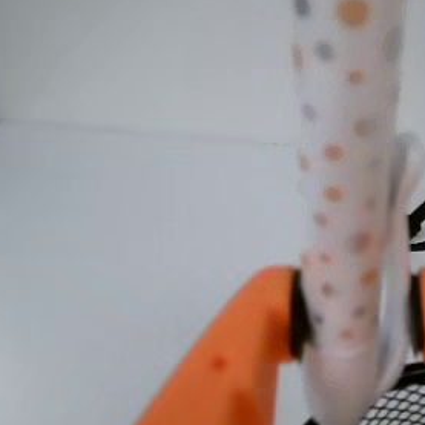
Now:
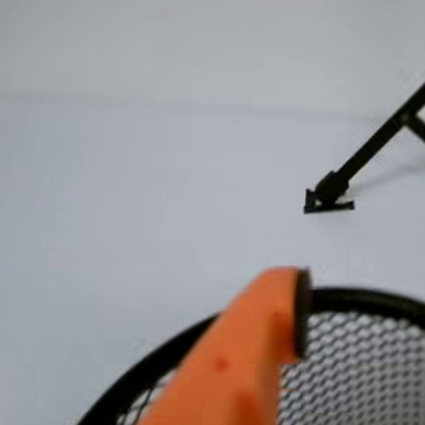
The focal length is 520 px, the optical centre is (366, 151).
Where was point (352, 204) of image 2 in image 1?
[424, 245]
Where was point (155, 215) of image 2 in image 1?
[242, 252]
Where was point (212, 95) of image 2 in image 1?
[285, 133]
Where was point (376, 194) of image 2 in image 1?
out of view
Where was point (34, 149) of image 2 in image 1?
[126, 184]
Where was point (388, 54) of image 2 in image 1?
out of view
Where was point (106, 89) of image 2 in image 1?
[187, 126]
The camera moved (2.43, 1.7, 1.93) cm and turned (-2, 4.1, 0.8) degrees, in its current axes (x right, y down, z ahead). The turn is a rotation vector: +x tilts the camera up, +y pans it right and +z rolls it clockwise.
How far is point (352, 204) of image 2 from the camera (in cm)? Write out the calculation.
Same point in image 1: (424, 245)
Lens distortion: small
Without the rotation = (424, 245) rotated by (2, -4.1, -0.8) degrees = (388, 225)
Disparity in x = 388 - 352 = 36 px
Pixels from centre = 388 - 366 = 22 px
Depth = (focal length × move right - pixels from centre × move ahead) / disparity = (520 × 2.43 - 22 × 1.93) / 36 = (1263.6 - 42.46) / 36 = 1221.14 / 36 = 33.9 cm
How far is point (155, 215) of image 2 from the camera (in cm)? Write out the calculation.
Same point in image 1: (242, 252)
Lens distortion: small
Without the rotation = (242, 252) rotated by (2, -4.1, -0.8) degrees = (204, 237)
Disparity in x = 204 - 155 = 49 px
Pixels from centre = 204 - 366 = -162 px
Depth = (focal length × move right - pixels from centre × move ahead) / disparity = (520 × 2.43 - (-162) × 1.93) / 49 = (1263.6 - (-312.66)) / 49 = 1576.26 / 49 = 32.2 cm
